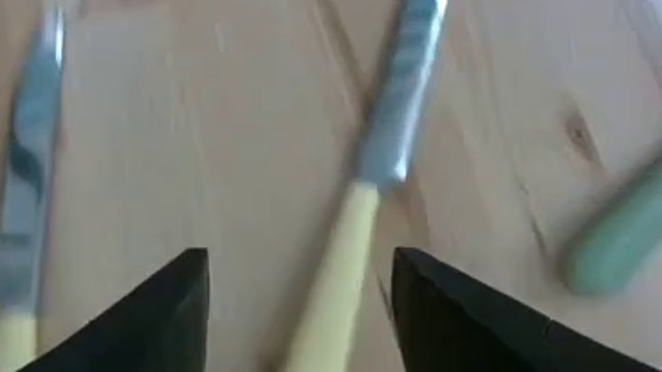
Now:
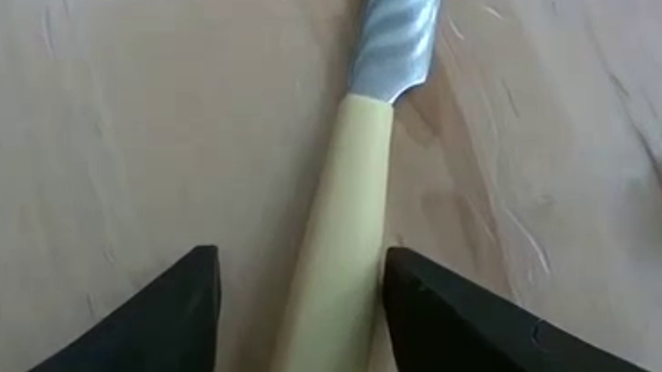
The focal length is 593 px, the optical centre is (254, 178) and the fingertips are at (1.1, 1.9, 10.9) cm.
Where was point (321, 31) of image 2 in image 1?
[340, 140]
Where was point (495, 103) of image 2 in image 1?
[444, 197]
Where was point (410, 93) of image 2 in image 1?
[393, 184]
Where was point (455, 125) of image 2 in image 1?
[418, 208]
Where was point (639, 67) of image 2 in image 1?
[538, 177]
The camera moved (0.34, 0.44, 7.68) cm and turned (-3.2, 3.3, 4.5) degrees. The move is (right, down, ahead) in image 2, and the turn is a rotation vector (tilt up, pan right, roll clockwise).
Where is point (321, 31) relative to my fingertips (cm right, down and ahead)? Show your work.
Match in image 1: (340, 140)
Lens distortion: small
With the camera's turn undone = (340, 140) rotated by (3.2, -3.3, -4.5) degrees = (301, 102)
Shift in y = 102 − 31 = 71 px
Pixels from centre = 102 − 178 = -76 px
Depth = (focal length × move down − pixels from centre × move ahead) / shift = (593 × 0.44 − (-76) × 7.68) / 71 = (260.92 − (-583.68)) / 71 = 844.6 / 71 = 11.9 cm
Right of the camera = (x − centre x) × depth / focal length = (321 − 254) × 11.9 / 593 = 1.3 cm
Down from the camera = (y − centre y) × depth / focal length = (31 − 178) × 11.9 / 593 = -2.9 cm
Offset = (right, down, depth) − fingertips = (1.3, -2.9, 11.9) − (1.1, 1.9, 10.9) = (0.2, -4.8, 1.0) cm
Between the fingers? no
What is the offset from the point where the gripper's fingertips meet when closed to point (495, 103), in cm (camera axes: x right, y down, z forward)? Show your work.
Match in image 1: (444, 197)
Lens distortion: small
With the camera's turn undone = (444, 197) rotated by (3.2, -3.3, -4.5) degrees = (407, 150)
Shift in x = 407 − 495 = -88 px
Pixels from centre = 407 − 254 = 153 px
Depth = (focal length × move right − pixels from centre × move ahead) / shift = (593 × 0.34 − 153 × 7.68) / (-88) = (201.62 − 1175.04) / (-88) = -973.42 / (-88) = 11.1 cm
Right of the camera = (x − centre x) × depth / focal length = (495 − 254) × 11.1 / 593 = 4.5 cm
Down from the camera = (y − centre y) × depth / focal length = (103 − 178) × 11.1 / 593 = -1.4 cm
Offset = (right, down, depth) − fingertips = (4.5, -1.4, 11.1) − (1.1, 1.9, 10.9) = (3.4, -3.3, 0.2) cm
Between the fingers? no
